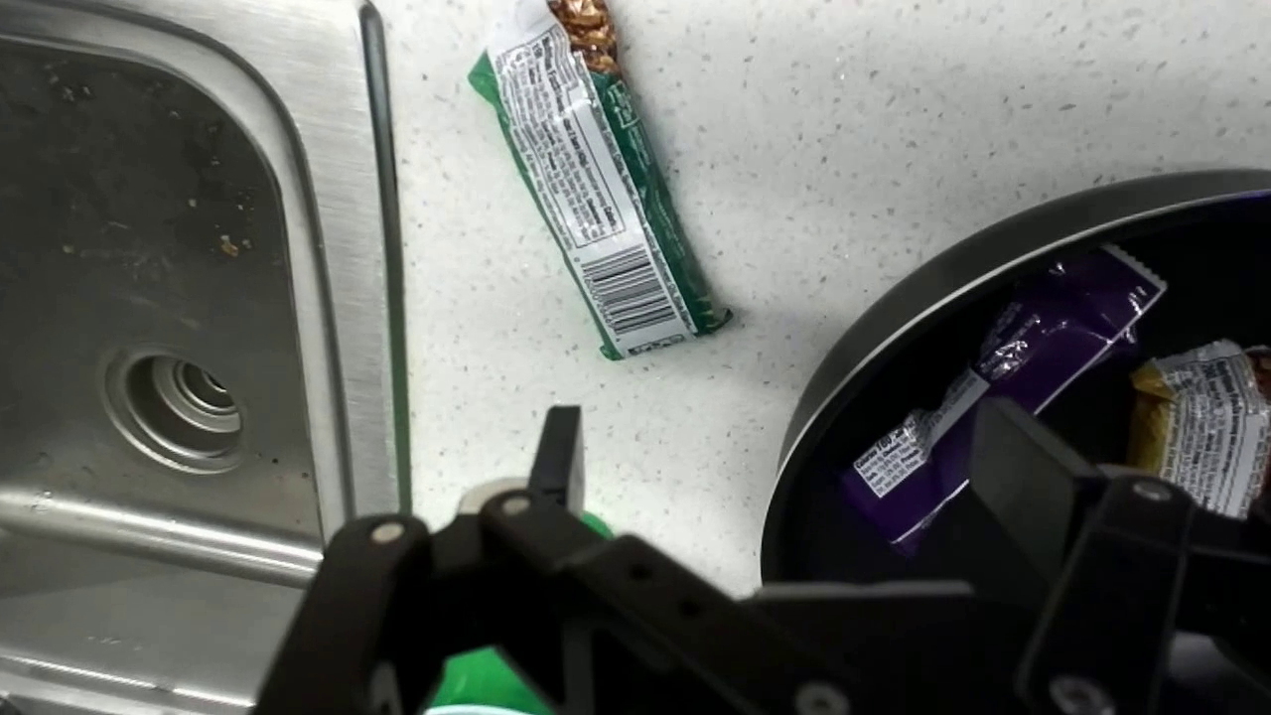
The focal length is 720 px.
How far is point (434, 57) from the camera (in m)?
0.252
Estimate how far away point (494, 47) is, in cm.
24.2
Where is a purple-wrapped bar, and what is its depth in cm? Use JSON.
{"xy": [1078, 304], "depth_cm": 24.0}
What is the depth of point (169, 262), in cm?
46.7
